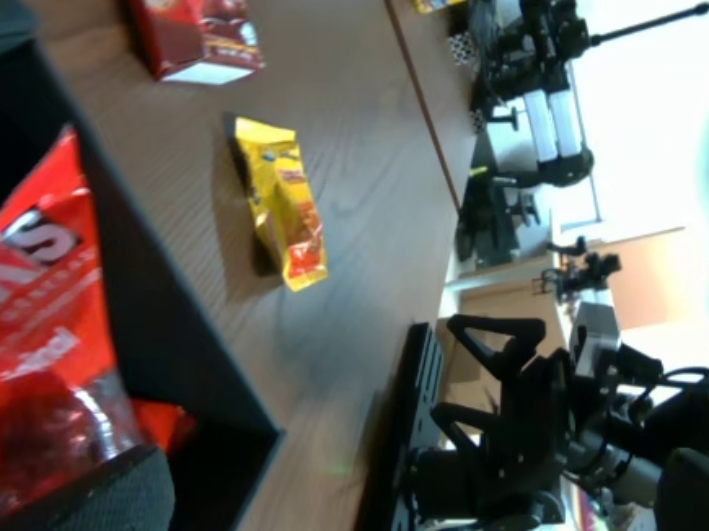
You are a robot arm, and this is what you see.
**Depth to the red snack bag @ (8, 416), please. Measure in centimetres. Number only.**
16.8

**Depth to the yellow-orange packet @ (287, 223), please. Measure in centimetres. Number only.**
38.0

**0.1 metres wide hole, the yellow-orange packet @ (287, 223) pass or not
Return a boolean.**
true

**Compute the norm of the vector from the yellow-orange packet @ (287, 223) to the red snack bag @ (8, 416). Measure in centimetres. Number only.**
23.2

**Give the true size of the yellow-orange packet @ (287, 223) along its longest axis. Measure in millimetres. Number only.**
122

